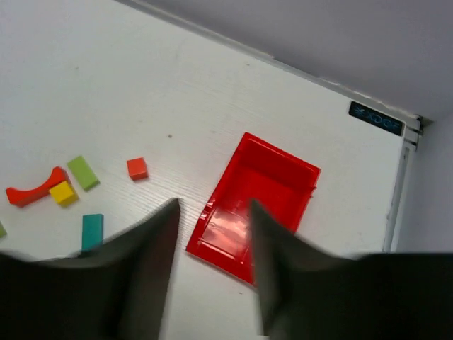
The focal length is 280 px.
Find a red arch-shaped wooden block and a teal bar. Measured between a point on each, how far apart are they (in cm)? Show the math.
Red arch-shaped wooden block: pixel (19, 197), depth ≈ 38.0 cm
Teal bar: pixel (92, 222), depth ≈ 39.3 cm
Gap across the image ≈ 10.3 cm
Depth gap = 39.3 − 38.0 = 1.3 cm
Total distance = √(gap across the image² + depth gap²) = √(10.3² + 1.3²) = 10.4 cm
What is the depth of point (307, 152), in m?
0.481
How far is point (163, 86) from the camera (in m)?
0.488
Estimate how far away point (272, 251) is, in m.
0.083
